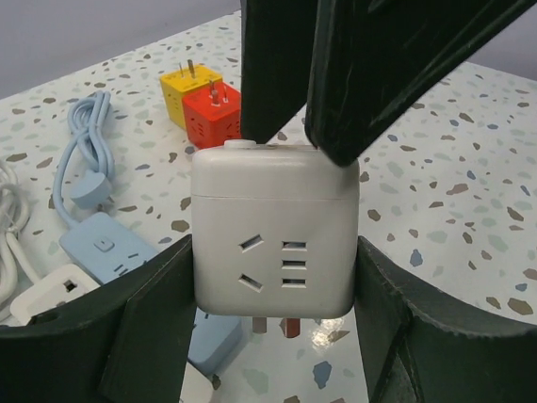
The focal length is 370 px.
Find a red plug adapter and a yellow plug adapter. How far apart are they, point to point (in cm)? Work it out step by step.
Red plug adapter: at (213, 113), depth ~ 39.6 cm
Yellow plug adapter: at (189, 87), depth ~ 43.2 cm
Difference across the image ~ 5.2 cm
Depth difference = 43.2 - 39.6 = 3.6 cm
Total distance = sqrt(difference across the image**2 + depth difference**2) = sqrt(5.2**2 + 3.6**2) = 6.3 cm
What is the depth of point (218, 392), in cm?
24.8
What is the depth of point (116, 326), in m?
0.075
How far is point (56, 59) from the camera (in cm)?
58.3
